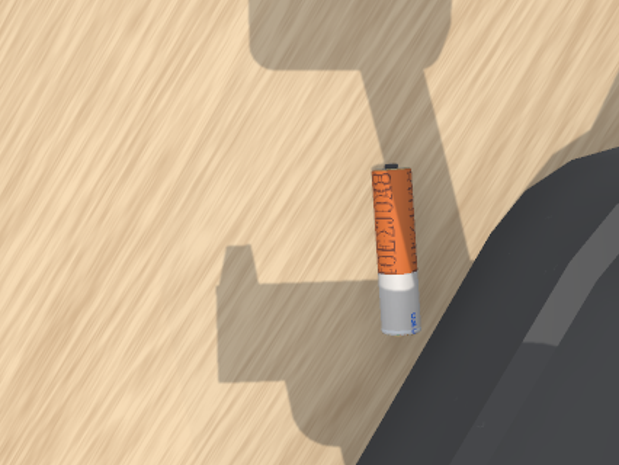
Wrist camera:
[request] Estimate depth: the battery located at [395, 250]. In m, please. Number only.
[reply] 0.222
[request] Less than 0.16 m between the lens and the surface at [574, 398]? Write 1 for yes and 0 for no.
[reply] 0
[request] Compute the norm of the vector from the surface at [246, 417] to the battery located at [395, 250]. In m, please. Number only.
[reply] 0.063
